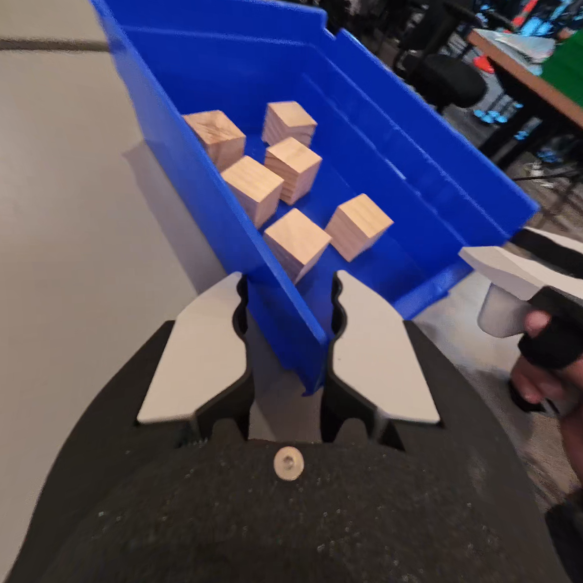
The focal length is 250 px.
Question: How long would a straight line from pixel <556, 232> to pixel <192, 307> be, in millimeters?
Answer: ~2876 millimeters

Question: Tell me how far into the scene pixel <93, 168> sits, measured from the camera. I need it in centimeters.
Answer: ~21.3 centimeters

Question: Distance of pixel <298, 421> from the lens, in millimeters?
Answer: ~167 millimeters

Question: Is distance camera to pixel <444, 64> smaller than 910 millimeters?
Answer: No

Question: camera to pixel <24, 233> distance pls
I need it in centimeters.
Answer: ~17.4 centimeters

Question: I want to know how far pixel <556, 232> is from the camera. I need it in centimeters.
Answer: ~195.7 centimeters

